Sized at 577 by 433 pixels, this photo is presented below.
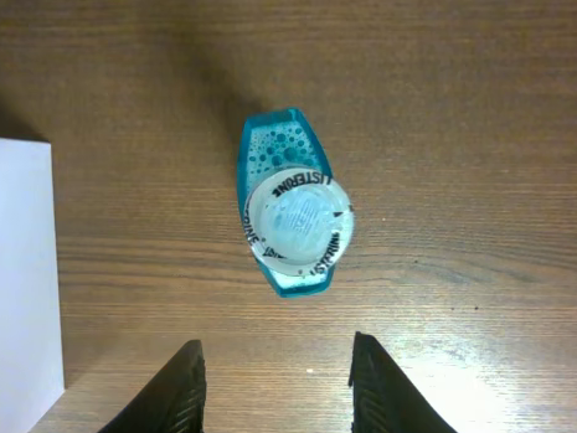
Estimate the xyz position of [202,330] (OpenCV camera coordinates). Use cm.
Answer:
(-6.4, 8.5, 29.8)

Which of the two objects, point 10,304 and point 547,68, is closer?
point 10,304

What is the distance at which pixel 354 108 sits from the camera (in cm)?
28.2

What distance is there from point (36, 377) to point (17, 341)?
1.52 inches

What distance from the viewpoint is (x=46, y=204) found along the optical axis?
0.27m

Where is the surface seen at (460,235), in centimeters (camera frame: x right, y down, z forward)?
(12.4, 1.3, 29.7)

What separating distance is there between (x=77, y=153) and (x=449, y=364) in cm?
31.5

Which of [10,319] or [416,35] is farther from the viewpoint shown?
[416,35]

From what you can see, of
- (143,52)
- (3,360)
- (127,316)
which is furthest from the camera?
(127,316)

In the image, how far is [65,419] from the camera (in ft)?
0.99

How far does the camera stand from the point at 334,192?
0.370 feet

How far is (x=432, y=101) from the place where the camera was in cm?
28.4

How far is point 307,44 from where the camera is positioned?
10.81 inches

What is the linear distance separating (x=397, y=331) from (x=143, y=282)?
0.631ft

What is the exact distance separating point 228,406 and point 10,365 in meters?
0.15

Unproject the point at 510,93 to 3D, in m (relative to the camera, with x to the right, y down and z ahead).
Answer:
(0.153, -0.085, 0.286)

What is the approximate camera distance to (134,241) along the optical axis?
28.6cm

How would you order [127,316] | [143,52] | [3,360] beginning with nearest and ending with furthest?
[3,360]
[143,52]
[127,316]

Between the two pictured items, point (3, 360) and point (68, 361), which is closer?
point (3, 360)

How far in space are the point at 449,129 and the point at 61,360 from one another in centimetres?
33.1

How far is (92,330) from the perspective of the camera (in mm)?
293

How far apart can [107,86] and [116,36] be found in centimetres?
3.4

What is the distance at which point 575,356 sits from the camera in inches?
12.38
